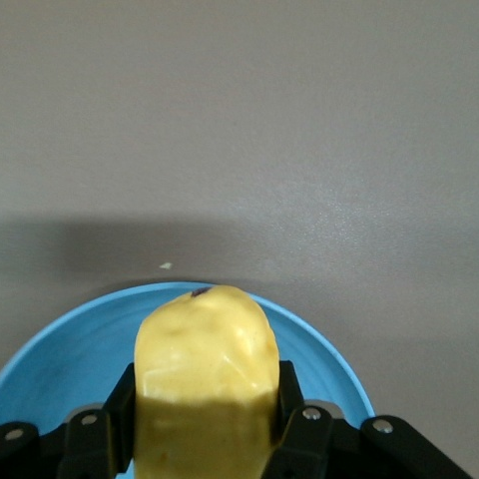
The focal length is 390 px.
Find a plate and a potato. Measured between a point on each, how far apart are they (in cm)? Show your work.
Plate: at (74, 359), depth ≈ 19.2 cm
Potato: at (207, 384), depth ≈ 12.3 cm
Offset in the image plane ≈ 7.3 cm
Depth offset = 19.2 − 12.3 = 6.9 cm
Straight-line distance = √(offset in the image plane² + depth offset²) = √(7.3² + 6.9²) = 10.0 cm
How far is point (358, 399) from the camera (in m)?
0.185
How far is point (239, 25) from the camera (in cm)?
20.0
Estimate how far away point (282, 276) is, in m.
0.204
